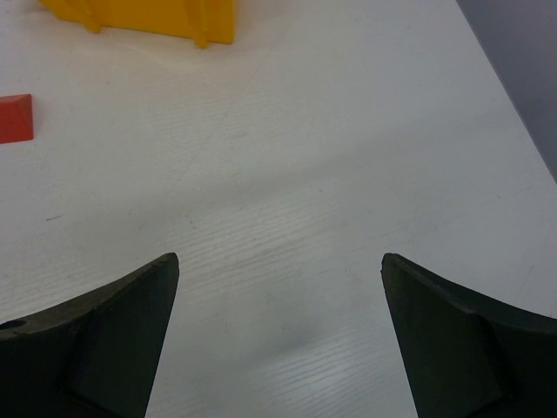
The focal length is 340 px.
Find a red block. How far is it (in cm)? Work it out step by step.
Position in the image: (16, 108)
Edge pixels: (14, 95), (17, 141)
Size in the image = sqrt((17 - 14)^2 + (141 - 95)^2) = 46 px
True size: about 3.2 cm
Depth = focal length * true size / size in the image = 340 * 3.2 / 46 = 23.7 cm
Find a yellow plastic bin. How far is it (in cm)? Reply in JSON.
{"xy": [204, 21], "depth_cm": 25.8}
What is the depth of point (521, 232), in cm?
27.5
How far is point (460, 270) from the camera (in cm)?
26.2
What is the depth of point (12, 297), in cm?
22.4
